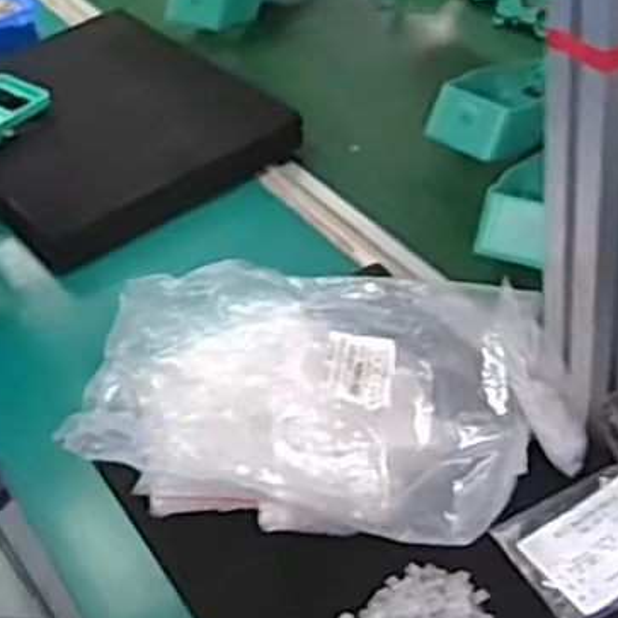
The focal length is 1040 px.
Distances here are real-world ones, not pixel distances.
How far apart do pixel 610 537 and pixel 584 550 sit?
17mm

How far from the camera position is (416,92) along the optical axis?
942 millimetres

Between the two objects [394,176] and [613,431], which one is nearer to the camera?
[613,431]

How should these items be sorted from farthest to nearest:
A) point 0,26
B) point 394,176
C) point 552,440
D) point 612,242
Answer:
point 0,26 > point 394,176 > point 552,440 > point 612,242

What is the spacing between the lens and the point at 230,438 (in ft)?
1.938

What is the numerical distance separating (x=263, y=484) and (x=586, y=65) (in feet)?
0.877

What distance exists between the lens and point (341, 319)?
652 mm

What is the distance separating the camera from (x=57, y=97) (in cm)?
97.0

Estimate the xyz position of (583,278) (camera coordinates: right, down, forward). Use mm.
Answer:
(145, -16, 544)

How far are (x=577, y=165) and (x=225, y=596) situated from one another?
30.1 centimetres

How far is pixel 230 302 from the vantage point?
2.174ft

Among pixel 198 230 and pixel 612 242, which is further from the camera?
pixel 198 230

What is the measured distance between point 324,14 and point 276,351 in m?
0.633

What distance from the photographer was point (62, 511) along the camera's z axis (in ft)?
2.117

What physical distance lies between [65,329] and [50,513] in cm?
18.6

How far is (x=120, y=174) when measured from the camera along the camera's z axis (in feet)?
2.986

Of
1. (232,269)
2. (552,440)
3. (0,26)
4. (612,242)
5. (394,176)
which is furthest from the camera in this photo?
(0,26)

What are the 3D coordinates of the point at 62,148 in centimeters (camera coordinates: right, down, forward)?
(-21.5, -13.9, 93.2)

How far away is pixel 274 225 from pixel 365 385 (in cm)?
28.6

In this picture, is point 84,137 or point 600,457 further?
point 84,137

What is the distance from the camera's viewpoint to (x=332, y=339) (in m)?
0.617

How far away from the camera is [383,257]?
0.786 m

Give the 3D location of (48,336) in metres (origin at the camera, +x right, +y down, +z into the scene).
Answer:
(-0.195, 0.021, 0.793)
